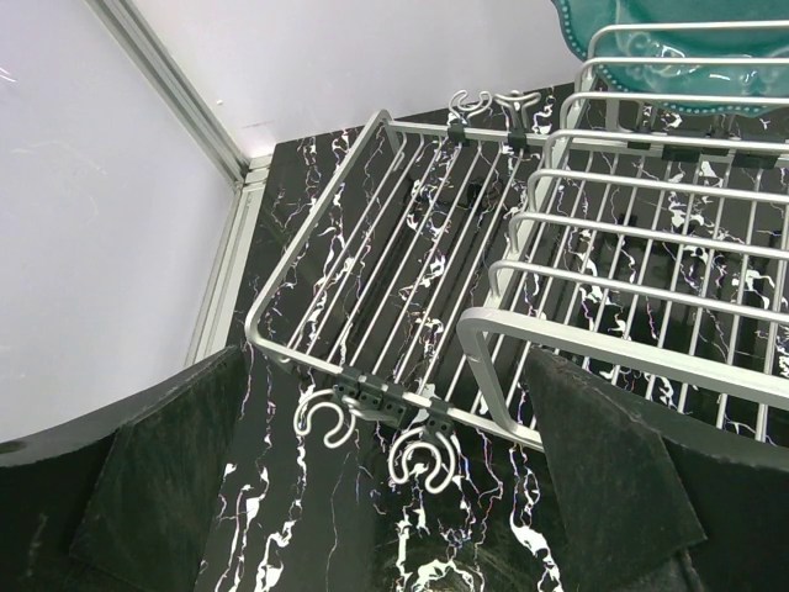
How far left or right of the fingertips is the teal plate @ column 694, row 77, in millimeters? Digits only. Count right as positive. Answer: 185
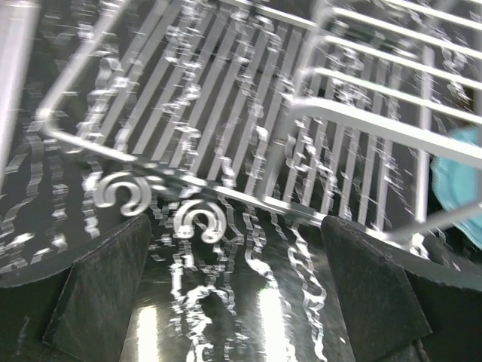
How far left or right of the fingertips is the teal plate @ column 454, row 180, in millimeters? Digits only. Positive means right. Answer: 315
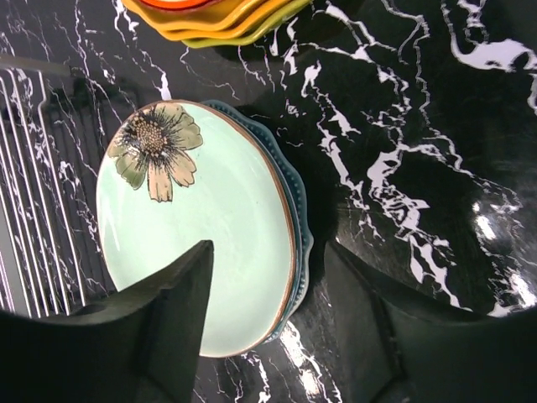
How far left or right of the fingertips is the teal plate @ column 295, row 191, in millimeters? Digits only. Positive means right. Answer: 17
